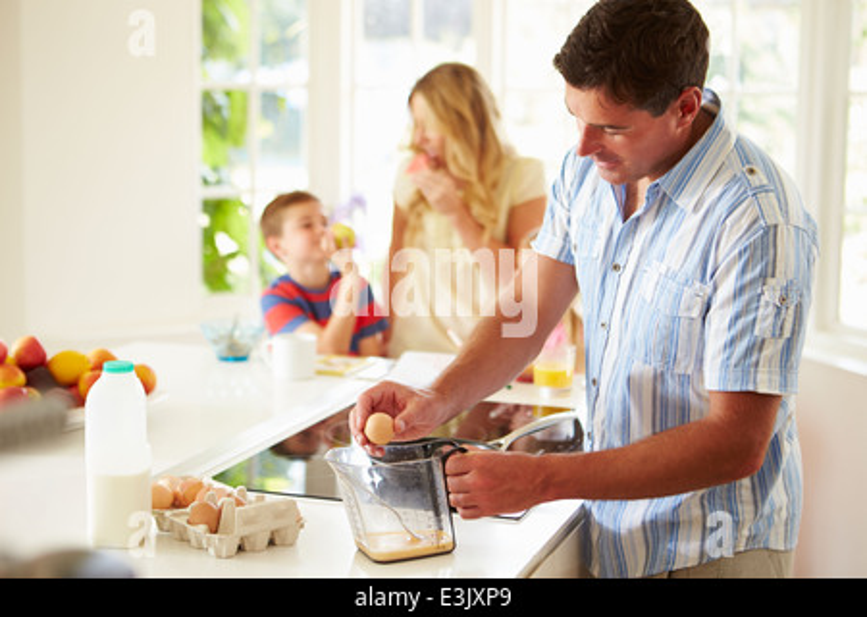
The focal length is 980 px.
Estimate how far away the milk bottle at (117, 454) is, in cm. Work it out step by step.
Edges: (119, 360), (117, 549)
Real size ≈ 20.4 cm
Size in pixels = sqrt((119 - 117)^2 + (549 - 360)^2) = 189 px
Depth = focal length * real size / size in pixels = 980 * 20.4 / 189 = 105.8 cm
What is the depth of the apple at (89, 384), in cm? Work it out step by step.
Edges: (100, 371), (82, 403)
Real size ≈ 5.8 cm
Size in pixels = sqrt((100 - 82)^2 + (403 - 371)^2) = 37 px
Depth = focal length * real size / size in pixels = 980 * 5.8 / 37 = 153.6 cm
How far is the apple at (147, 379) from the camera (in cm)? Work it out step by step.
Edges: (136, 364), (152, 393)
Real size ≈ 5.5 cm
Size in pixels = sqrt((152 - 136)^2 + (393 - 364)^2) = 33 px
Depth = focal length * real size / size in pixels = 980 * 5.5 / 33 = 163.3 cm
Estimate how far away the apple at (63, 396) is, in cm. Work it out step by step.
Edges: (46, 387), (78, 403)
Real size ≈ 5.6 cm
Size in pixels = sqrt((78 - 46)^2 + (403 - 387)^2) = 36 px
Depth = focal length * real size / size in pixels = 980 * 5.6 / 36 = 152.4 cm
